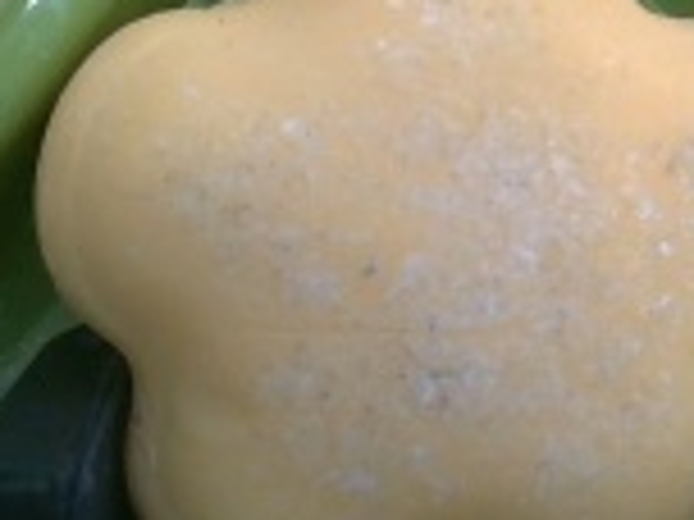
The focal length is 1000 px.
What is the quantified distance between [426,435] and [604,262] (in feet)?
0.062

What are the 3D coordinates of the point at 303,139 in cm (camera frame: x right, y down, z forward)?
(-0.3, -0.8, 7.2)

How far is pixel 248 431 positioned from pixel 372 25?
3.1 centimetres

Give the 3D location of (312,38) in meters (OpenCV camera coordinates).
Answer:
(-0.002, -0.016, 0.073)

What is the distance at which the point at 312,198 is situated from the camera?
0.072m

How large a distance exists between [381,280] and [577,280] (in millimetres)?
15

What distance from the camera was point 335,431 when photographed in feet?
0.247

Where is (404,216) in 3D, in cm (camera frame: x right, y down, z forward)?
(0.4, -0.3, 7.2)

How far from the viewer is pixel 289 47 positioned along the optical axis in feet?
0.240

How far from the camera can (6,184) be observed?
0.075 m

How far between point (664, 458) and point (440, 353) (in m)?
0.021

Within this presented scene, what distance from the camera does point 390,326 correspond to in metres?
0.073

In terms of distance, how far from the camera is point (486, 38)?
2.88 inches

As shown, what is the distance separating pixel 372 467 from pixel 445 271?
16mm

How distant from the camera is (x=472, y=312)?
0.074m

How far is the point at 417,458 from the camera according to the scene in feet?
0.248

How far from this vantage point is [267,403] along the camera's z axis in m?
0.075
